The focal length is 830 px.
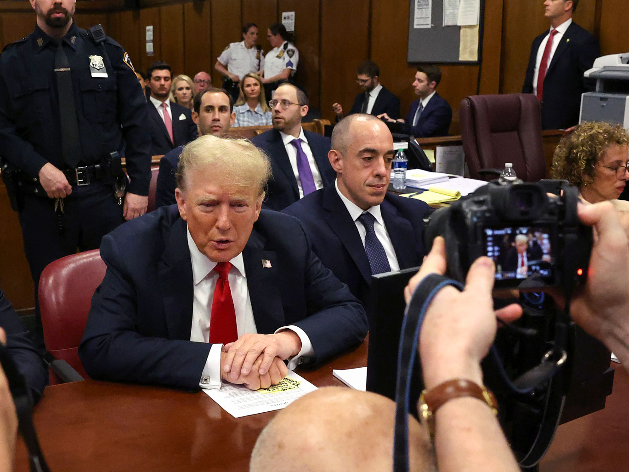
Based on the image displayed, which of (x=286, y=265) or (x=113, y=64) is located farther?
(x=113, y=64)

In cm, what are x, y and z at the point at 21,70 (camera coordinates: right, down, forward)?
(-143, -81, 398)

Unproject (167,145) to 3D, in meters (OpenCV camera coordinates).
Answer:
(-1.26, -0.78, 7.08)

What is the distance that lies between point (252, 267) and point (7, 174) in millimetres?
2190

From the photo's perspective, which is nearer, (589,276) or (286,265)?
(589,276)

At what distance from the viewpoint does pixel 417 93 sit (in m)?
8.00

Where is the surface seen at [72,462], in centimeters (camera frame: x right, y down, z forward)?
(-48, 45, 159)

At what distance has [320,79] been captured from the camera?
9.47m

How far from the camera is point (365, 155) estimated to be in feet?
11.0

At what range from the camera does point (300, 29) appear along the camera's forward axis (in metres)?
9.58

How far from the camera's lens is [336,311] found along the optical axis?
230cm

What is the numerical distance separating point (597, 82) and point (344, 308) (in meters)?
4.28

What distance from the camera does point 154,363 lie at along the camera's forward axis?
198cm

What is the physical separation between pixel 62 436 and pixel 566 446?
3.46 ft

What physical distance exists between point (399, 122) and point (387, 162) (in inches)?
151

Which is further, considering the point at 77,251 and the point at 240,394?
the point at 77,251

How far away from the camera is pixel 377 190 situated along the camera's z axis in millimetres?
3353

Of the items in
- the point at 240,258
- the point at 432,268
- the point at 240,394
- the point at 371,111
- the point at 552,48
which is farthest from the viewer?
the point at 371,111

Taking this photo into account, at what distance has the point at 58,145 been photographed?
13.2ft

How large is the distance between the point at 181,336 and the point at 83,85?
2.18m

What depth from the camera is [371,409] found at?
101cm

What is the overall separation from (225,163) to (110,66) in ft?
6.90

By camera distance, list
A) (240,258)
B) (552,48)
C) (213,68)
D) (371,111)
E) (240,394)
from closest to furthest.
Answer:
(240,394) → (240,258) → (552,48) → (371,111) → (213,68)
